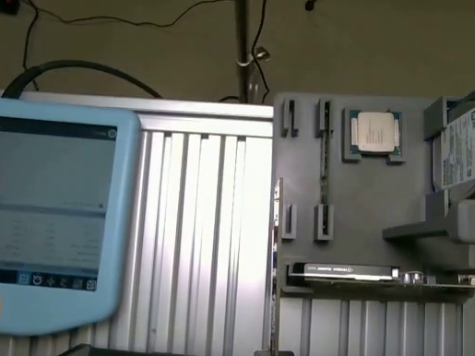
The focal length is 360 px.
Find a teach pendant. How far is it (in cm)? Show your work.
Location: (34, 222)
Edge pixels: (32, 334), (46, 104)
Size in the image = sqrt((46 - 32)^2 + (334 - 104)^2) = 230 px
Real size ≈ 22.4 cm
Depth = focal length * real size / size in the image = 360 * 22.4 / 230 = 35.1 cm
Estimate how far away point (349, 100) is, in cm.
38.7
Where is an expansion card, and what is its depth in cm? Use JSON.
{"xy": [385, 275], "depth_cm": 29.5}
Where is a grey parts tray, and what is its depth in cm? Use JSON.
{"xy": [358, 212], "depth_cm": 37.7}
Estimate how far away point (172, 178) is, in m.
0.389
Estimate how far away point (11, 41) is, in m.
1.314
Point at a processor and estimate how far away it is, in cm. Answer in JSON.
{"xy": [374, 132], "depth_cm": 37.1}
